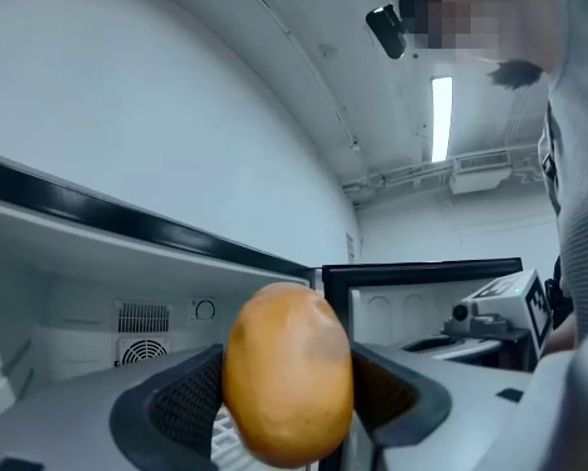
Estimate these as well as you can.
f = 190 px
> Could you check which is nearer to the camera, the round orange food or point <327, 188>?
round orange food
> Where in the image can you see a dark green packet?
No dark green packet in this image.
> Say the depth of point <116, 295>. I need it in centimetres. Just the number.
21.4
